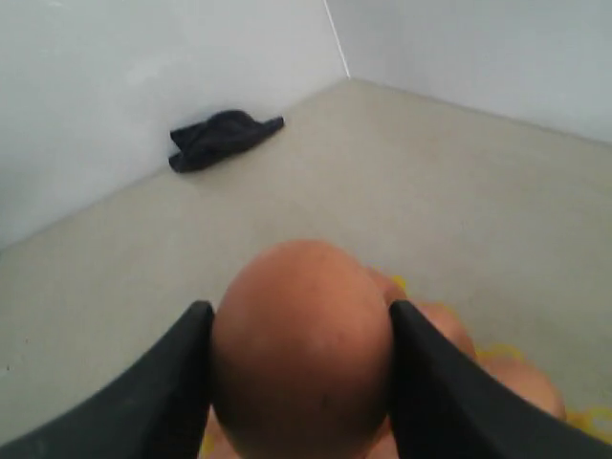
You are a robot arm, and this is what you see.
Give me the direct distance from point (255, 122) to point (556, 324). I need it in metres.
About 0.642 m.
Need depth of point (299, 390) from the camera. I need it in metres.
About 0.088 m.
Which is closer: point (255, 122), point (177, 223)?
Point (177, 223).
How far are point (299, 390) and point (177, 223) from each other in metres?
About 0.575 m.
I want to know how far point (476, 338) is from the camera. I need it in metres.
About 0.301 m.
Farther one, point (556, 324) or point (190, 284)?
Point (190, 284).
